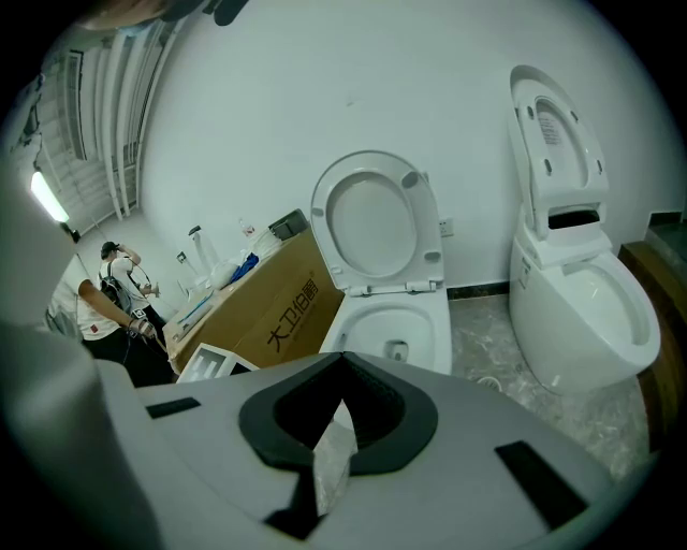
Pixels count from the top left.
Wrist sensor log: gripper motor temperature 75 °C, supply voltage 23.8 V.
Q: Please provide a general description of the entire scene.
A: The photo shows a room with pale walls and a grey marbled floor, where two white toilets stand with their lids raised. To the left is a large cardboard box with assorted items on top, and people are standing beyond it beneath exposed ceiling pipes and a bright light. A grey and black gripper occupies the foreground.
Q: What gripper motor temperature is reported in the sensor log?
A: 75 °C
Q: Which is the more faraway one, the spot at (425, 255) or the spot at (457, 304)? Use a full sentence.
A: Of the spot at (425, 255) and the spot at (457, 304), the more distant from the viewpoint is the spot at (457, 304).
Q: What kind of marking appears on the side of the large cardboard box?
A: Dark printed Chinese characters
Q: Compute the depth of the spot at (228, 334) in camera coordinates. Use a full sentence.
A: From where the picture was taken, the spot at (228, 334) is about 38.4 centimeters away.
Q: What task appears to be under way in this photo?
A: A gripper is being positioned in front of an open toilet, possibly for a cleaning or lid-handling task.
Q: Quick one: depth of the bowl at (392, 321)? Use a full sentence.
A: Looking through the camera, the bowl at (392, 321) is about 54.4 centimeters away.
